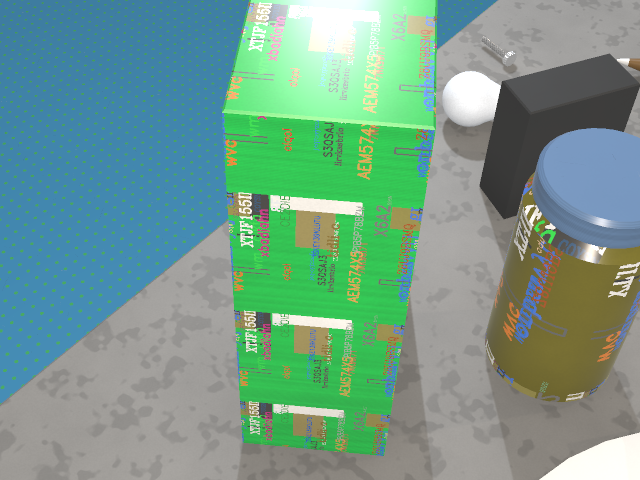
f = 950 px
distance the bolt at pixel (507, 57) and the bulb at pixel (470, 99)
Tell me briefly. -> Approximately 7.6 centimeters.
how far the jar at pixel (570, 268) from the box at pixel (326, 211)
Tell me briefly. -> Roughly 11.8 centimeters in a straight line.
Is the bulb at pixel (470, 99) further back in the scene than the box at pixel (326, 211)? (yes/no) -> yes
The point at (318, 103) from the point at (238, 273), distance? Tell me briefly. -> ~8.0 centimeters
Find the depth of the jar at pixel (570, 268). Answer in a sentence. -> The jar at pixel (570, 268) sits about 37.5 centimeters away.
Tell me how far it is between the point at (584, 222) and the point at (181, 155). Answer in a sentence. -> I get 125.1 centimeters.
